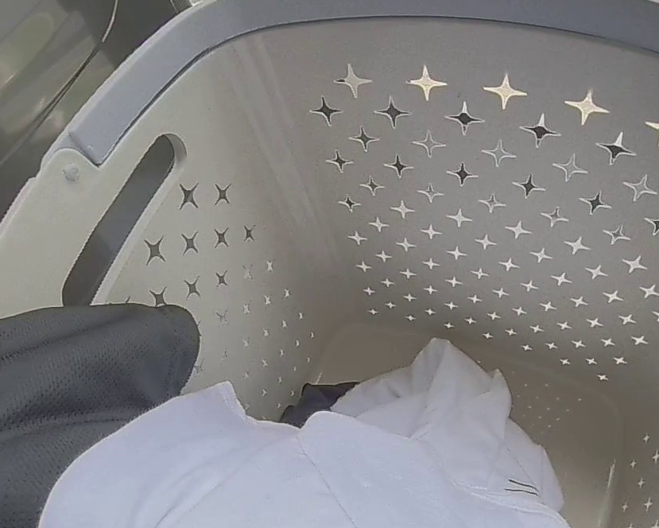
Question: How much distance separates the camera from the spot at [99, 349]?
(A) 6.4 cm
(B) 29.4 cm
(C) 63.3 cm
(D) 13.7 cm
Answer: D

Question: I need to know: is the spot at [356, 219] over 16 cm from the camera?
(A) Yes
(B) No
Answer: A

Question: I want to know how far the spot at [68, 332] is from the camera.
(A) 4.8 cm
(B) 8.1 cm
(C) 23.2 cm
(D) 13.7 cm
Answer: D

